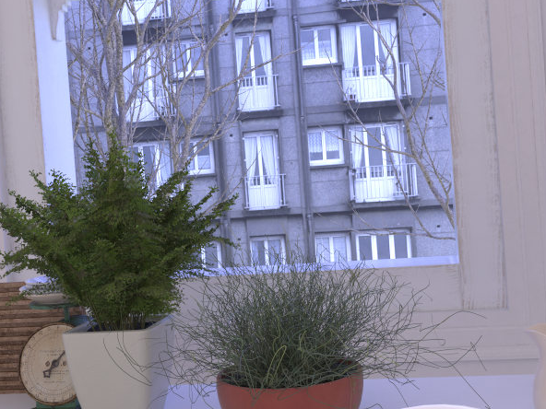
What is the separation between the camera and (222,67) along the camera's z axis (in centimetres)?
539

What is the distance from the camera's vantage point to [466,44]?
1896 millimetres

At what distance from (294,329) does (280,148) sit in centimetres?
409

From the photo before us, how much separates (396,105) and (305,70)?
63 centimetres

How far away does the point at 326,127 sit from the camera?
5.28 m

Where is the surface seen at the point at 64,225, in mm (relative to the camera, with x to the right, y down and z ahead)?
(-349, 34, 1380)

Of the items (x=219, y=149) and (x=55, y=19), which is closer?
(x=55, y=19)

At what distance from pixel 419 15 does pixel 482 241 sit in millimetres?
3500

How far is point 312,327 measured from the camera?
130 cm

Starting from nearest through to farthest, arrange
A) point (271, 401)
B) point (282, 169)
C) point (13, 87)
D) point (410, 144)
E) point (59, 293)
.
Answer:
point (271, 401) → point (59, 293) → point (13, 87) → point (410, 144) → point (282, 169)

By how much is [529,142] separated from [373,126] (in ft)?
11.2

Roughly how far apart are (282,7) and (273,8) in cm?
6

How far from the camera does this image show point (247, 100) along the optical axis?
17.6ft

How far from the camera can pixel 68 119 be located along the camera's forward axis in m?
2.26

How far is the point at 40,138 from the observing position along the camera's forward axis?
6.90ft

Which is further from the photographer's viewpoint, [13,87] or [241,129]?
[241,129]

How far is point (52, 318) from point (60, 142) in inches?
24.5

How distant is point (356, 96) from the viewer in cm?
524

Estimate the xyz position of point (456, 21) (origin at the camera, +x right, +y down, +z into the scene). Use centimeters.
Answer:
(43, -43, 190)

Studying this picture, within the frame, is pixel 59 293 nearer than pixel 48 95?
Yes

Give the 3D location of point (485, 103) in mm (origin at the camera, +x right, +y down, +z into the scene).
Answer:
(497, -236, 1895)

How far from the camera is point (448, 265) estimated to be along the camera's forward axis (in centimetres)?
193

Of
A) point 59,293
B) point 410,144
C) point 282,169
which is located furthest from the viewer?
point 282,169
